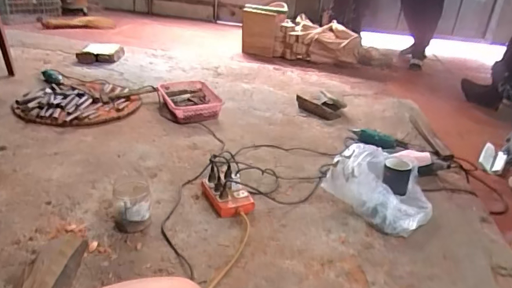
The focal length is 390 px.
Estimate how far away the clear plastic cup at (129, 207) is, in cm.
102.1
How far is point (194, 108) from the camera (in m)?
1.759
